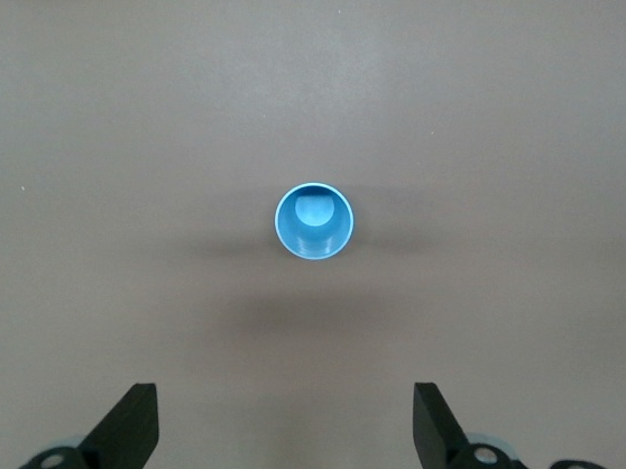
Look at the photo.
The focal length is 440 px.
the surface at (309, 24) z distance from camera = 47cm.
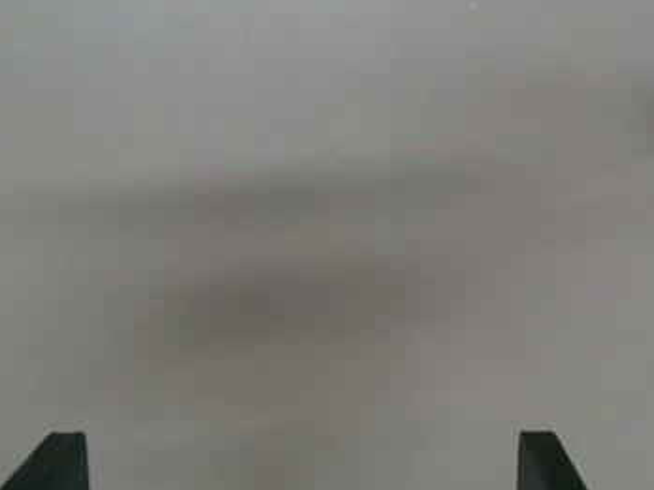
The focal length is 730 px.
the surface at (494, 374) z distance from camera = 62cm.
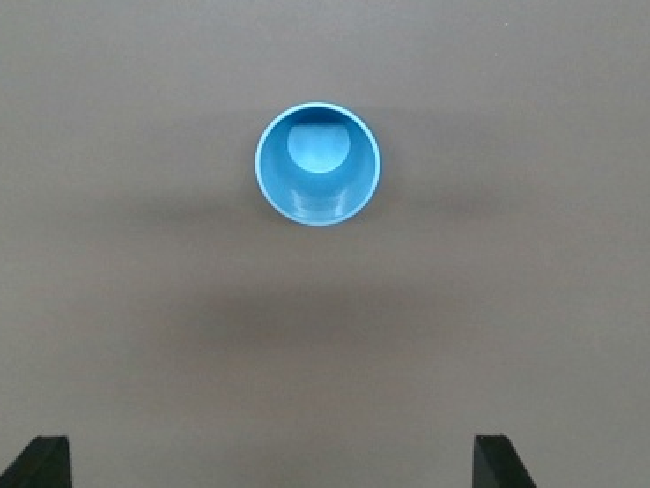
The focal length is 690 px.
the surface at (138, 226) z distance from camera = 53cm.
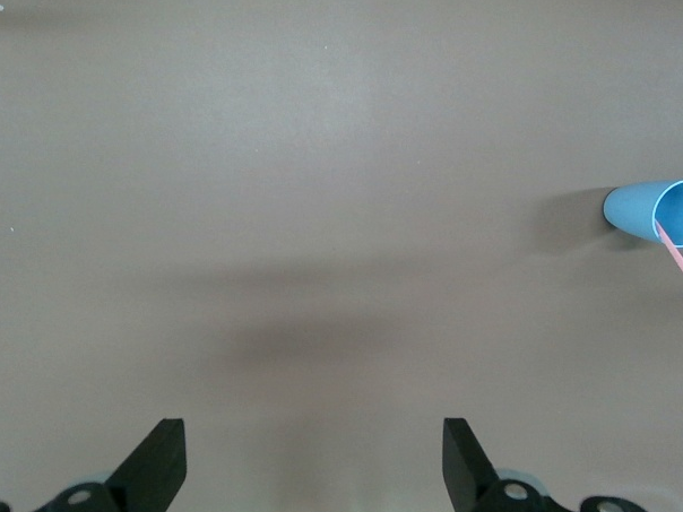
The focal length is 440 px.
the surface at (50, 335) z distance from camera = 55cm.
